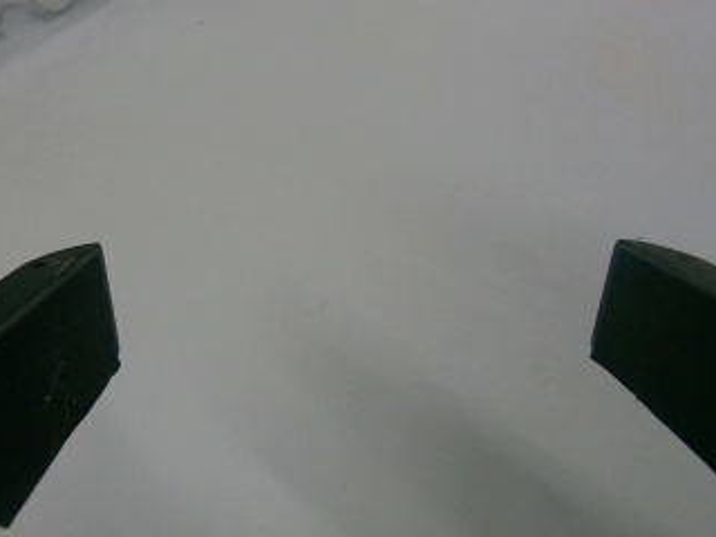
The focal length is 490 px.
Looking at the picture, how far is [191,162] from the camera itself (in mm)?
228

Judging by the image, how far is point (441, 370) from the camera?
15.0 centimetres

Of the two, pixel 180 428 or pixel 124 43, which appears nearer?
pixel 180 428

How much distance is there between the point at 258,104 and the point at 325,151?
57 millimetres

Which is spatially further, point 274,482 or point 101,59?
point 101,59

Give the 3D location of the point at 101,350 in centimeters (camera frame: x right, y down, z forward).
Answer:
(-4.4, 1.4, 8.0)

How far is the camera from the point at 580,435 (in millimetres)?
135

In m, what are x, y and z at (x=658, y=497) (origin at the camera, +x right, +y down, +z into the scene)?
(0.073, 0.056, 0.124)

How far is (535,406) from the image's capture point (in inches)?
5.54

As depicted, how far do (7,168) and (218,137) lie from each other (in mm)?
119

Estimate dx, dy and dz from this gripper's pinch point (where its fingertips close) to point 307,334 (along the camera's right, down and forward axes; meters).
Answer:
(-0.017, 0.016, 0.051)

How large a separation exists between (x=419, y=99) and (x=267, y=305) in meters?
0.13

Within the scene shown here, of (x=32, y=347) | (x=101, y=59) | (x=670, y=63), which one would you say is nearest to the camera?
(x=32, y=347)

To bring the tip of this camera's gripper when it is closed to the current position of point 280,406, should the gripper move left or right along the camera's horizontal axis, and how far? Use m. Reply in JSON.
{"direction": "left", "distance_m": 0.024}

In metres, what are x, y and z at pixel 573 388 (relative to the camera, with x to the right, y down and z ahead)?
(0.061, 0.034, 0.142)

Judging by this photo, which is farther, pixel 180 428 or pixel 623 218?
pixel 623 218

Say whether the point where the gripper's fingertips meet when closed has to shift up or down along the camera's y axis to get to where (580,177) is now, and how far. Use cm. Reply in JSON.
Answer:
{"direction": "up", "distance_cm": 4.1}

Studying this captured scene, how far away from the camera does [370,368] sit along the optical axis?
15.4cm

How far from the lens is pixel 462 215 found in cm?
18.7

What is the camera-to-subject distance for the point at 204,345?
16.6 centimetres

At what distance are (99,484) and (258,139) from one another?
0.523ft

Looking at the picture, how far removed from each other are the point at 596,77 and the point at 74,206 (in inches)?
9.71

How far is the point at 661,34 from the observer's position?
0.24m

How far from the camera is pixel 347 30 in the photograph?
282 millimetres

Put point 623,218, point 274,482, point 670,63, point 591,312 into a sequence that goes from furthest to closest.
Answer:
point 670,63 → point 623,218 → point 591,312 → point 274,482

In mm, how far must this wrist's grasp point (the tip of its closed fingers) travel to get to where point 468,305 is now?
62

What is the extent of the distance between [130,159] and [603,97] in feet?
0.72
